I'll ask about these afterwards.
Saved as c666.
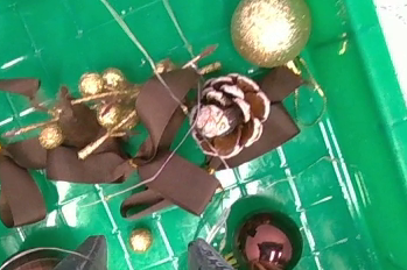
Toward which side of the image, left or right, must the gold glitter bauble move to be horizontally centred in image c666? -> Left.
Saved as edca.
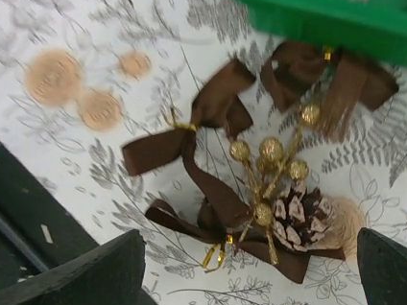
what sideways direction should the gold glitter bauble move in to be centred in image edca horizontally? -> Left.
